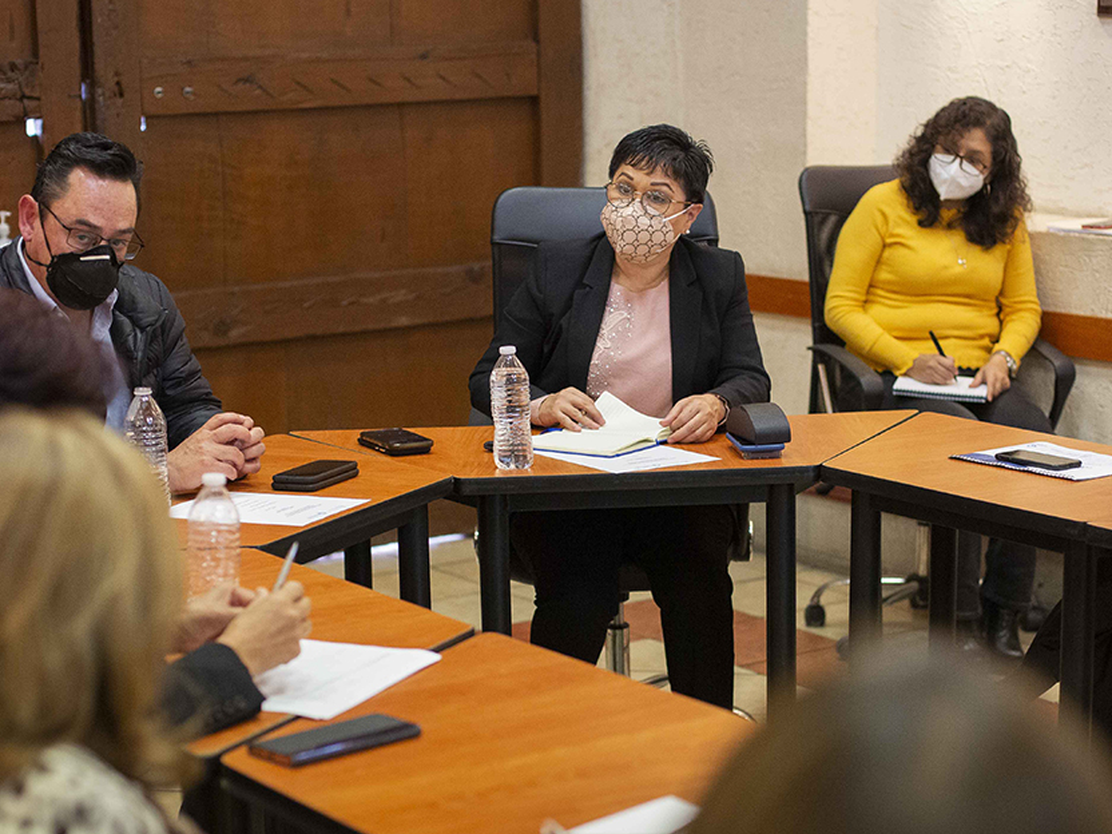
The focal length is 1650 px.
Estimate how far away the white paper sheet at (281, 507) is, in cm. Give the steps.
Opposite edges: (171, 516), (368, 501)
Actual size ≈ 32.5 cm
Size in pixels = √((368 - 171)² + (516 - 501)²) = 198 px
Distance = focal length × actual size / size in pixels = 1650 × 32.5 / 198 = 270.8 cm
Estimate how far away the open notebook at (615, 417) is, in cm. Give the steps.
Opposite edges: (534, 448), (658, 418)
Actual size ≈ 24.5 cm
Size in pixels = √((658 - 534)² + (448 - 418)²) = 128 px
Distance = focal length × actual size / size in pixels = 1650 × 24.5 / 128 = 315.8 cm
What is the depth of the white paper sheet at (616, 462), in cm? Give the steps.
Opposite edges: (533, 448), (718, 460)
Actual size ≈ 33.9 cm
Size in pixels = √((718 - 533)² + (460 - 448)²) = 185 px
Distance = focal length × actual size / size in pixels = 1650 × 33.9 / 185 = 302.4 cm
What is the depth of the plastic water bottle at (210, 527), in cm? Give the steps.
Opposite edges: (207, 472), (207, 592)
Actual size ≈ 16.9 cm
Size in pixels = 592 - 472 = 120 px
Distance = focal length × actual size / size in pixels = 1650 × 16.9 / 120 = 232.4 cm
